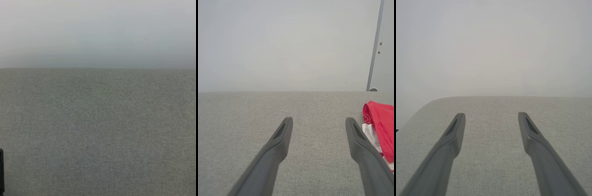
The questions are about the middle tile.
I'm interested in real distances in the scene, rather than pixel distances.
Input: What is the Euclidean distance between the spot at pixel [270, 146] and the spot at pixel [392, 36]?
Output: 720 millimetres
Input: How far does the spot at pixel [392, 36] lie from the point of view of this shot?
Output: 550 millimetres
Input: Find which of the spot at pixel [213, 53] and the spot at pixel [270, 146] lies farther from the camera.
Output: the spot at pixel [213, 53]
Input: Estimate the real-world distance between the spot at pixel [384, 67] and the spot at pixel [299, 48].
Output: 440 millimetres
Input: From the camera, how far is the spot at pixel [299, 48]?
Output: 601 millimetres
